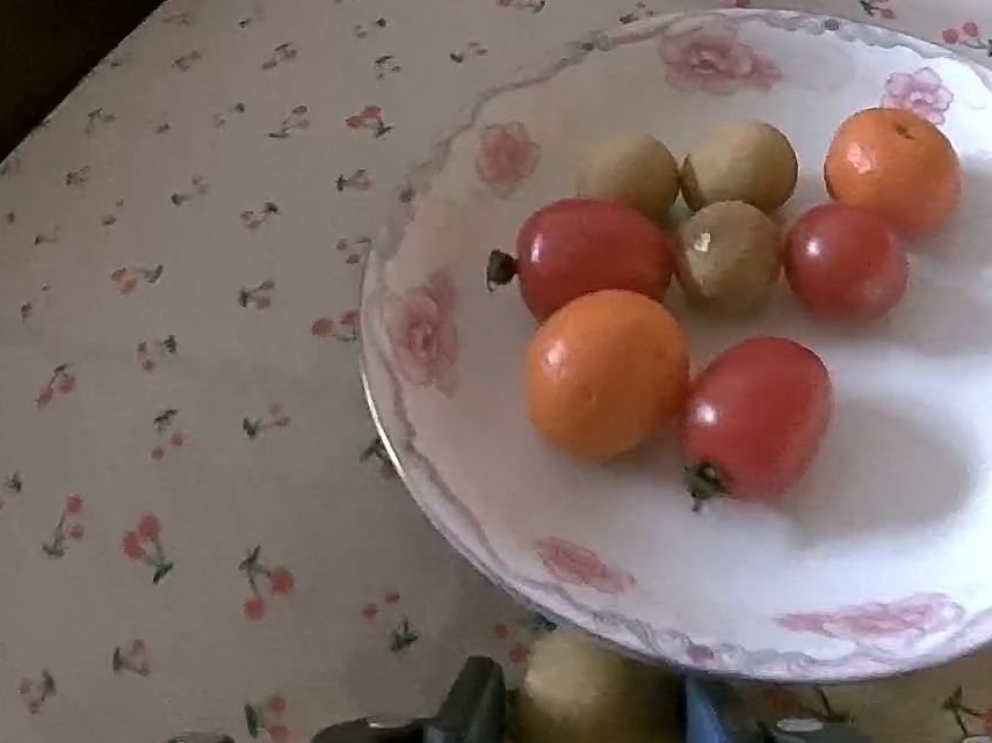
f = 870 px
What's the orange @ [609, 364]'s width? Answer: 3 centimetres
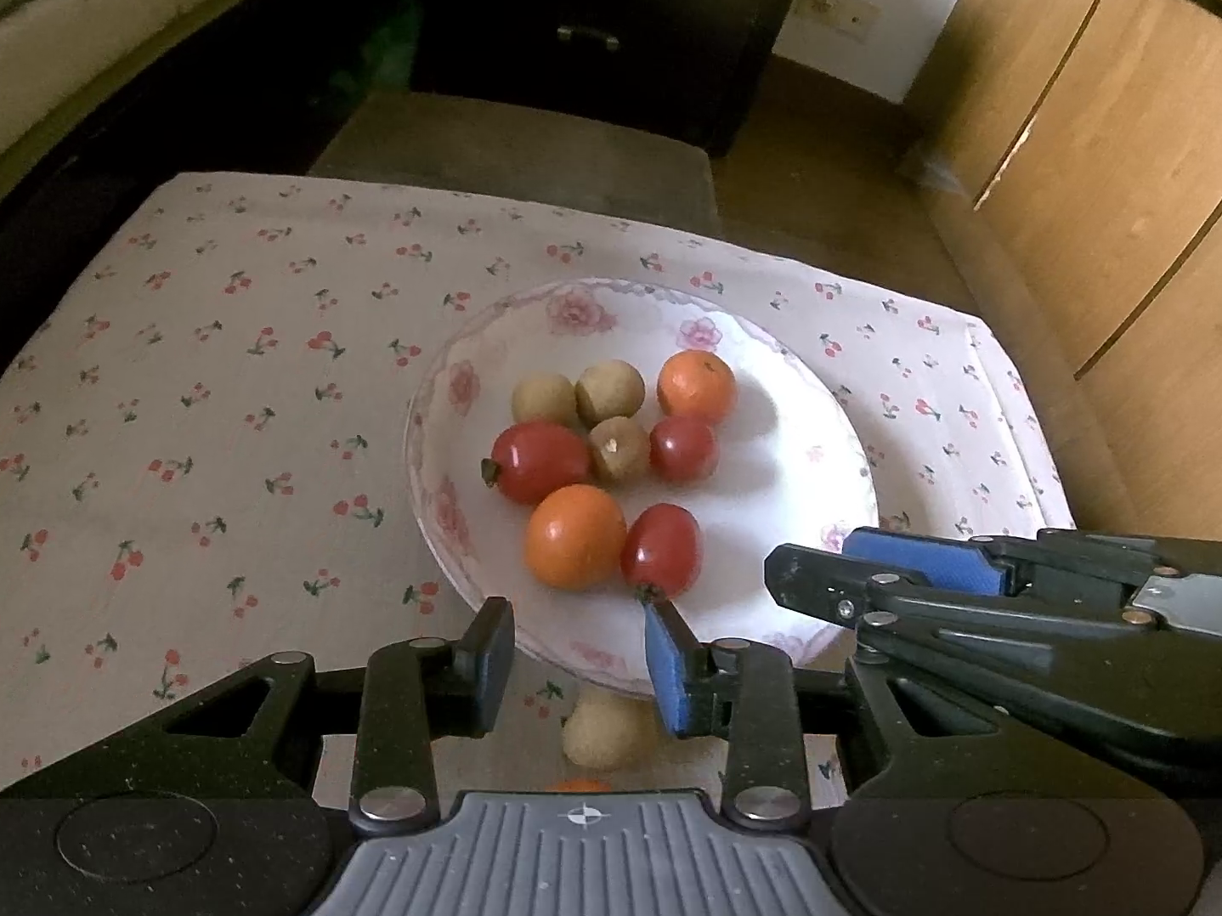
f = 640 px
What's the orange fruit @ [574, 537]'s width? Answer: 3 centimetres
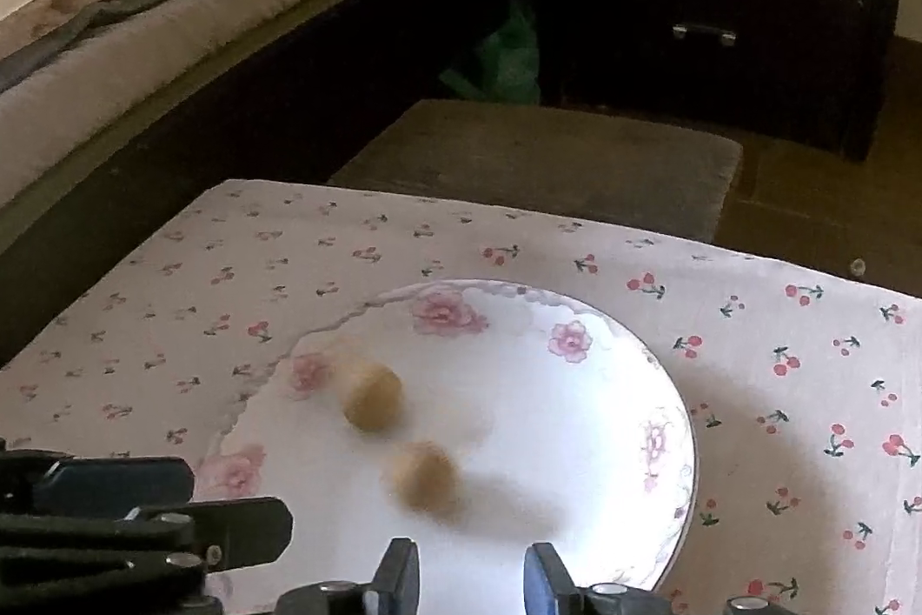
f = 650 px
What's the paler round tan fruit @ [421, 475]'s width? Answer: 3 centimetres
